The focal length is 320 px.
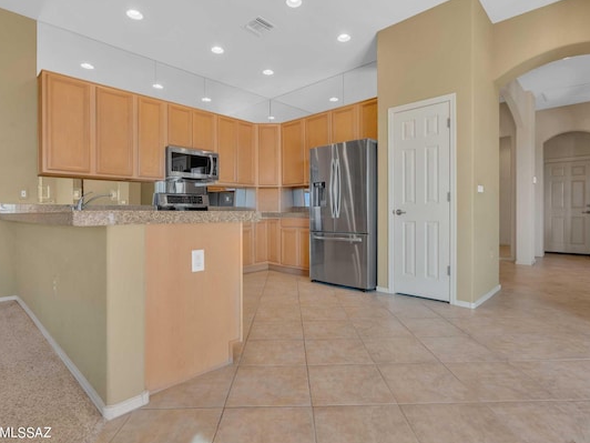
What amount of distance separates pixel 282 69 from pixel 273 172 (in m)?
1.61

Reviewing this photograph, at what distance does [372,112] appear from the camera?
4.22m

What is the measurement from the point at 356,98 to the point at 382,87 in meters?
1.29

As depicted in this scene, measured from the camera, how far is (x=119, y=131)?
13.3ft

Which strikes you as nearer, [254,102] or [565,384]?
[565,384]

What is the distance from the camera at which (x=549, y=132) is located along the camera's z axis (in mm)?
6488

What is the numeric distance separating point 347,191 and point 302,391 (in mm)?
2653

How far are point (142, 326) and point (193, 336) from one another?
34 centimetres

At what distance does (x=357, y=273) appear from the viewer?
3.84m

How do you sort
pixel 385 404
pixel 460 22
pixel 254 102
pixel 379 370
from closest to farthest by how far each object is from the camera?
pixel 385 404 → pixel 379 370 → pixel 460 22 → pixel 254 102

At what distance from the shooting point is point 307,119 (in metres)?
5.02

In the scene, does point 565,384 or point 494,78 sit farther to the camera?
point 494,78

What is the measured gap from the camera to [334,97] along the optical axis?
524 cm

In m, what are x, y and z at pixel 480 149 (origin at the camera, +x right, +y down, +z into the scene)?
(1.94, -0.75, 3.24)

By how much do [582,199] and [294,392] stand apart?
26.6ft

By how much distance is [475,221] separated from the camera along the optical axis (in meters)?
3.13

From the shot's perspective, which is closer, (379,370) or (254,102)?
(379,370)

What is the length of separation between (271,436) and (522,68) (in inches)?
165

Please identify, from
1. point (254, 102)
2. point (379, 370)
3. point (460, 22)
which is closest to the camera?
point (379, 370)

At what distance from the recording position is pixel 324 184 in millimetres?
4210

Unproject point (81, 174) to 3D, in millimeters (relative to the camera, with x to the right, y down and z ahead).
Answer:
(-2468, -544, 3824)

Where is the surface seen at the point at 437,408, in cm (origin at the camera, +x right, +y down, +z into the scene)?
(68, 88, 150)

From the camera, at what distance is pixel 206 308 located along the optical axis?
1.88 meters
